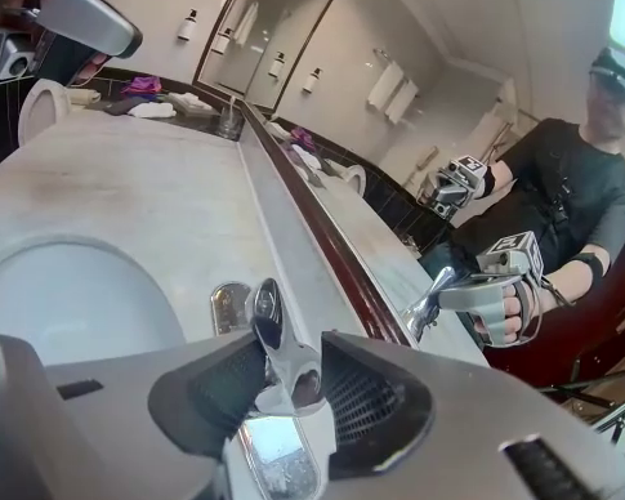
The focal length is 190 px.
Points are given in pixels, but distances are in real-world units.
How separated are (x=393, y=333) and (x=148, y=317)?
26.1 centimetres

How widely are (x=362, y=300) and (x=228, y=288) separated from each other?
0.566 ft

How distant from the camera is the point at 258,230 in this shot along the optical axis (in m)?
0.368

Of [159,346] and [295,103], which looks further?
[295,103]

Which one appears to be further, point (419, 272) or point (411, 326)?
point (419, 272)

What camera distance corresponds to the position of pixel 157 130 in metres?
0.418

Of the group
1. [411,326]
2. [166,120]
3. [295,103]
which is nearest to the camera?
[411,326]

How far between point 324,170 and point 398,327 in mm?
922

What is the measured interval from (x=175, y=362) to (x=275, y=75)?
1.407 m

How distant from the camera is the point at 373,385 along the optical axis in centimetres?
6.9

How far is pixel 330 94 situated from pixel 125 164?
4.284 feet

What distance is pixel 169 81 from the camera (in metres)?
0.635

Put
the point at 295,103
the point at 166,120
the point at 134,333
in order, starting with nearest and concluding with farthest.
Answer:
the point at 134,333
the point at 166,120
the point at 295,103

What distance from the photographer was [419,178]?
4.831 ft

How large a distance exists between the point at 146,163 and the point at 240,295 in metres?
0.373

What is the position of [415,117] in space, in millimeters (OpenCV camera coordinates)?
(933, -1132, 1387)

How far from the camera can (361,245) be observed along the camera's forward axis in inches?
23.12

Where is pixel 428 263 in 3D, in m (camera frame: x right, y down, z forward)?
(0.458, 0.059, 0.717)

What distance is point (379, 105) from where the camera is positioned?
3.900 ft

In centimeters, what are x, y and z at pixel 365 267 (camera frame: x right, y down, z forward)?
(5.6, 1.9, 20.5)

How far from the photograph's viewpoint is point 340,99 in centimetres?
113.1

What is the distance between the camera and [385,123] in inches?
54.00

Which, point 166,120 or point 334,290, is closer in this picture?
point 334,290
